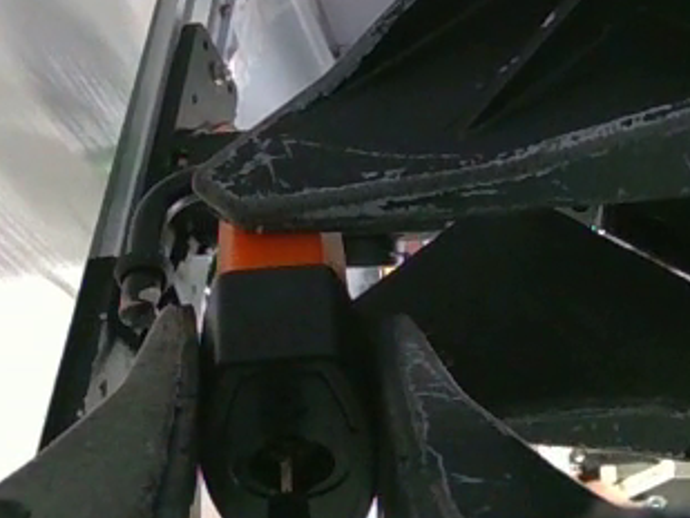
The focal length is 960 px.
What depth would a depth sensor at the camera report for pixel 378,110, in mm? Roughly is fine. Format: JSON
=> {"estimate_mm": 140}
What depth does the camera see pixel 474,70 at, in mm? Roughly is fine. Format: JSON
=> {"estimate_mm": 143}
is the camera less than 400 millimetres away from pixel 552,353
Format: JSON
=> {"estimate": true}
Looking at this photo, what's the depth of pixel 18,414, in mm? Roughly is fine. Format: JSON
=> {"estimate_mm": 382}
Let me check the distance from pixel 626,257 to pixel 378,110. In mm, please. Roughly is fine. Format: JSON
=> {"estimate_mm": 68}
